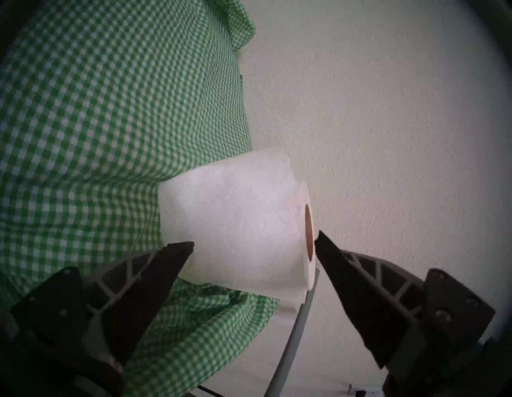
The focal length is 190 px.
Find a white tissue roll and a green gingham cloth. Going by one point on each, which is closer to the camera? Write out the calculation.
White tissue roll: pixel (242, 207), depth ≈ 12.6 cm
Green gingham cloth: pixel (121, 94), depth ≈ 9.7 cm
Compare the depths: 9.7 < 12.6
Closer: green gingham cloth
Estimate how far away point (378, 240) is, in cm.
32.5
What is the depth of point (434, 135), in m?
0.25
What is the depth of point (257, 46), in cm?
33.4
